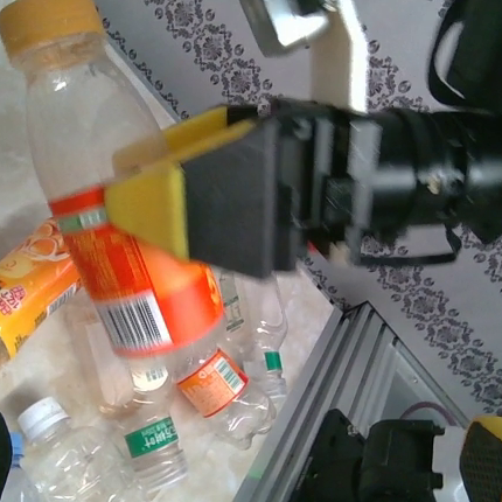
### With view-space z negative in front of the camera, would the bottle at column 88, row 485 or the tan cap at column 58, row 13 have a z of greater magnitude? Answer the tan cap at column 58, row 13 or the bottle at column 88, row 485.
The bottle.

### Pushing it away from the image centre, which direction does the bottle at column 88, row 485 go: left or right?
Left.

### Would pulling the tan cap at column 58, row 13 to the right bring it closer to the centre of the photo?
Yes.

### Suppose a laser rangefinder on the camera measures both. Which reflection returns later, the bottle at column 88, row 485 or the tan cap at column 58, row 13?
The bottle.

